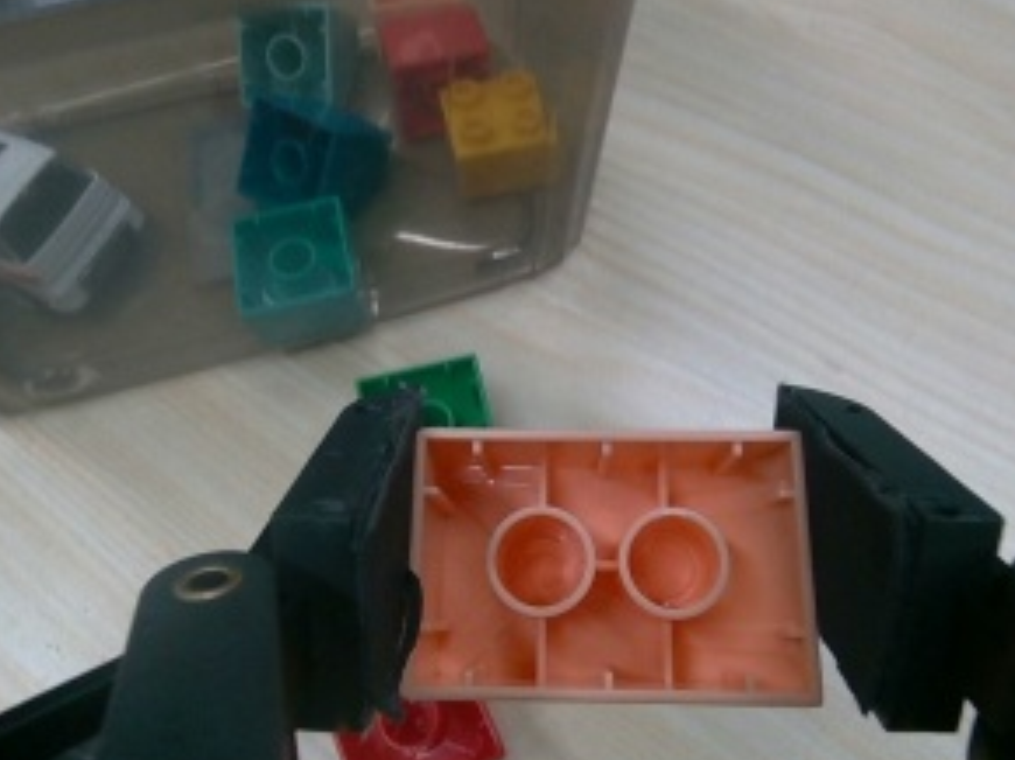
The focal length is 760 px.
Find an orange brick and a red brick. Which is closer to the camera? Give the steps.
Orange brick: at (607, 569), depth ~ 8.7 cm
Red brick: at (418, 747), depth ~ 16.4 cm
Depths: 8.7 < 16.4
Answer: orange brick
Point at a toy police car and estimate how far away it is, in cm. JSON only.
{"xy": [19, 190], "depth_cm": 13.7}
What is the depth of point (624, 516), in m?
0.091
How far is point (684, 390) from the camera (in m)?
0.220
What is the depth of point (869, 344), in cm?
22.5
